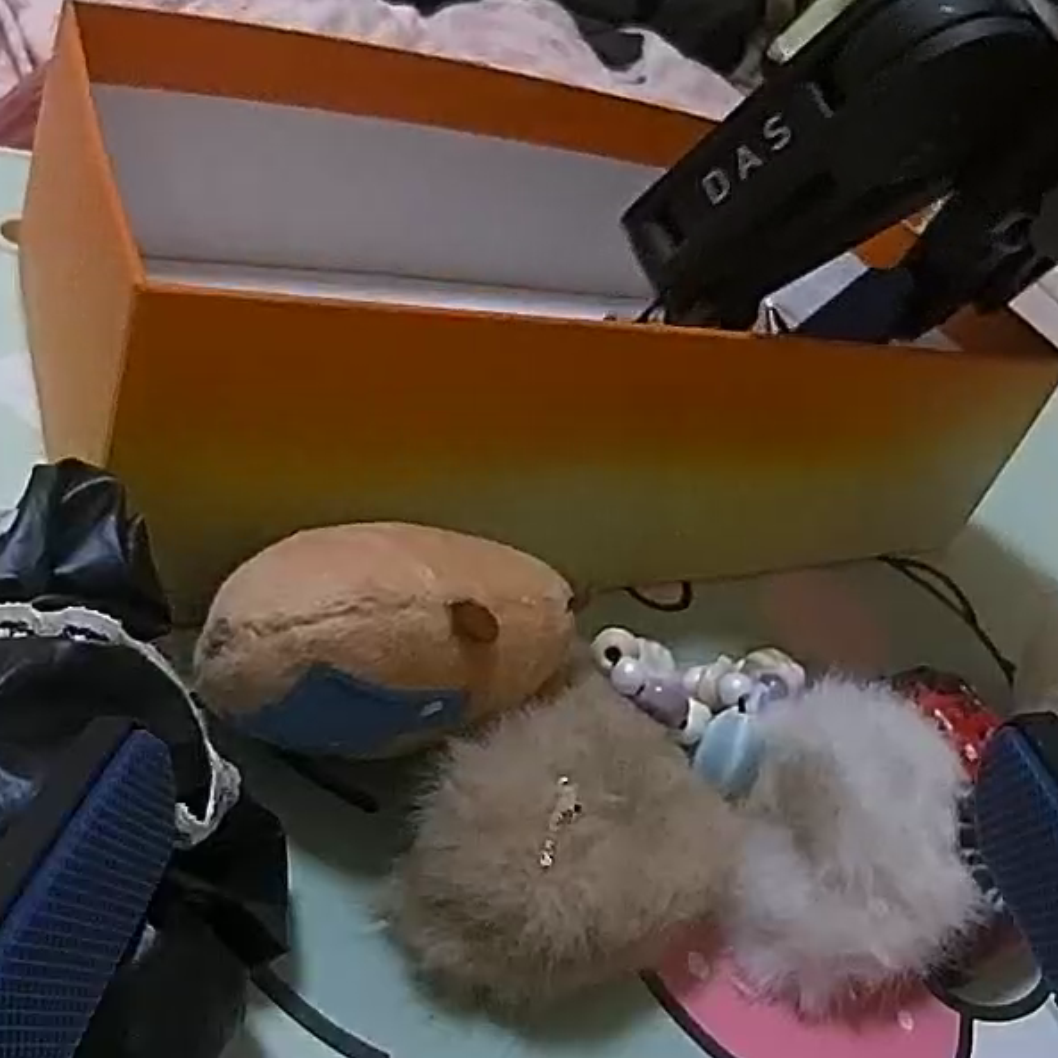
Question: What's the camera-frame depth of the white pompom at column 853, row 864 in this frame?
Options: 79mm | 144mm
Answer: 144mm

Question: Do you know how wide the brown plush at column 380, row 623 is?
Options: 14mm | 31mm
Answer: 31mm

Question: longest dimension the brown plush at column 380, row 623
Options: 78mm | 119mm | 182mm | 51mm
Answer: 51mm

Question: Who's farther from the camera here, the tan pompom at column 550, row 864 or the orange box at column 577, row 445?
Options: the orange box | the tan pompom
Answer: the orange box

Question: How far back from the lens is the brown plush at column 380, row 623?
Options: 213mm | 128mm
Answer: 128mm

